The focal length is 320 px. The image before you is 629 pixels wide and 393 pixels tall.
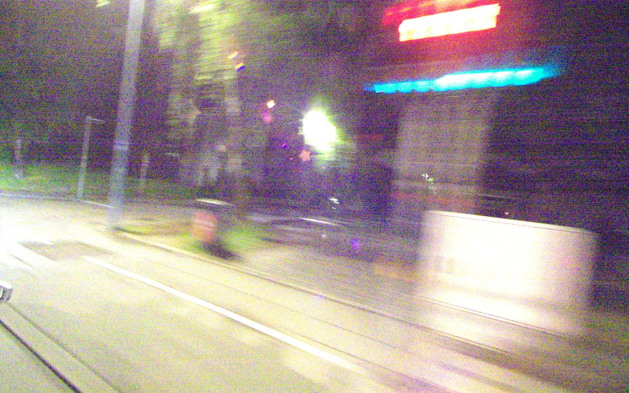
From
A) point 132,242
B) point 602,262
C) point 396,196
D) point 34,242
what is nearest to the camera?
point 34,242

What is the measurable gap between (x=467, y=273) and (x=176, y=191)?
24006mm

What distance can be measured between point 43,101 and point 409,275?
70.2 feet

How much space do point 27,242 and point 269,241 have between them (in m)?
5.14

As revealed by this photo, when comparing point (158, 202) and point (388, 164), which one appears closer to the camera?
point (388, 164)

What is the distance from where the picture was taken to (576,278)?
8710mm

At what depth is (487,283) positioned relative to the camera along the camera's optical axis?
12.1 ft

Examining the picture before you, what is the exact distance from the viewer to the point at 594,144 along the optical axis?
22.7ft

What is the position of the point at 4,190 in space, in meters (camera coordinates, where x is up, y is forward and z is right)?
(0.68, 15.81, -15.24)

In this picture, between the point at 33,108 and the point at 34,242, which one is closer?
the point at 34,242

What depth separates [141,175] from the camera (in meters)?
26.1

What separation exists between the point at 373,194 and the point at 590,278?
9.78m

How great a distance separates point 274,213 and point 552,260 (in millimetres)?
21081

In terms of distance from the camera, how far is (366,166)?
18.9 metres

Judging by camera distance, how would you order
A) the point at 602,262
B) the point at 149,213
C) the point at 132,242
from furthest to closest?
1. the point at 149,213
2. the point at 602,262
3. the point at 132,242

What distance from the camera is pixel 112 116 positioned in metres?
22.1

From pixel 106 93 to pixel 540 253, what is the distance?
27466mm

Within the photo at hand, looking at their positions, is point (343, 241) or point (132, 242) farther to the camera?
point (343, 241)

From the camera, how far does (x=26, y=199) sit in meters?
14.3

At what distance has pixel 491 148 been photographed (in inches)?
452

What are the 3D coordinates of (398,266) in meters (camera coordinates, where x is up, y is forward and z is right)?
(-1.38, 7.54, 1.93)

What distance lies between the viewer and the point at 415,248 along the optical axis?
36.8 ft

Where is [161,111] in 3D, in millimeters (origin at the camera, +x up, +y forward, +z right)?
(8089, 28896, -13803)
